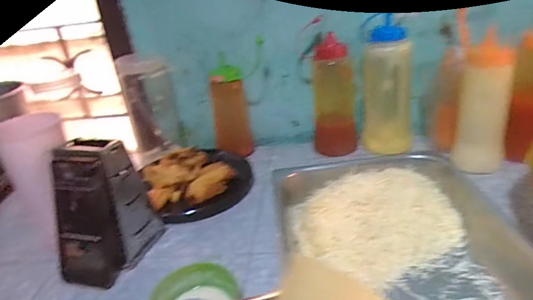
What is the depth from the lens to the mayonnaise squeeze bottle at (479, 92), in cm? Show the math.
Edge pixels: (493, 29), (471, 173)
Real span across the view ≈ 23.1 cm
Span in the image = √((493 − 471)² + (173 − 29)²) = 146 px
Focal length ≈ 390 px
Distance from the camera = focal length × real span / span in the image = 390 × 23.1 / 146 = 61.7 cm
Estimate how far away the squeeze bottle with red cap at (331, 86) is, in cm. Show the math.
Edge pixels: (332, 32), (335, 156)
Real span across the view ≈ 23.7 cm
Span in the image = √((335 − 332)² + (156 − 32)²) = 124 px
Distance from the camera = focal length × real span / span in the image = 390 × 23.7 / 124 = 74.5 cm
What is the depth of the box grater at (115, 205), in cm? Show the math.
Edge pixels: (107, 139), (107, 289)
Real span across the view ≈ 20.2 cm
Span in the image = 289 − 139 = 150 px
Distance from the camera = focal length × real span / span in the image = 390 × 20.2 / 150 = 52.5 cm
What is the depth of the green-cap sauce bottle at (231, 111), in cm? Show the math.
Edge pixels: (223, 54), (236, 153)
Real span across the view ≈ 19.6 cm
Span in the image = √((236 − 223)² + (153 − 54)²) = 100 px
Distance from the camera = focal length × real span / span in the image = 390 × 19.6 / 100 = 76.4 cm
